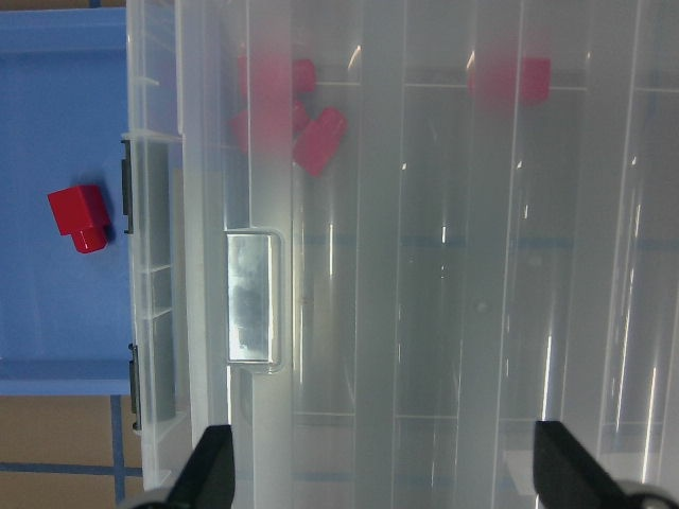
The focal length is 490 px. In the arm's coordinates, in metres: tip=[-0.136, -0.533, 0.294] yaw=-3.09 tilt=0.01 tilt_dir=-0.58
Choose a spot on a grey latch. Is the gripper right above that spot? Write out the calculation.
Grey latch: pixel (127, 189)
Where the gripper would land: (362, 286)
Offset right in the image ≈ -0.133 m
Offset up in the image ≈ 0.086 m
Image right, in the arm's axes = (cos(yaw), sin(yaw)) = (cos(-3.09), sin(-3.09)) = (-0.999, -0.052)
Image up, in the arm's axes = (-sin(yaw), cos(yaw)) = (0.052, -0.999)
Move = offset right * image right + offset up * image up = -0.133 * (-0.999, -0.052) + 0.086 * (0.052, -0.999) = (0.137, -0.079) m
Goal = tip + move = (-0.136, -0.533) + (0.137, -0.079) = (0.001, -0.612) m
Length of the move = sqrt(0.137^2 + (-0.079)^2) = 0.158 m
Lined up (within 0.02 m)? 0.158 >= 0.02, so no
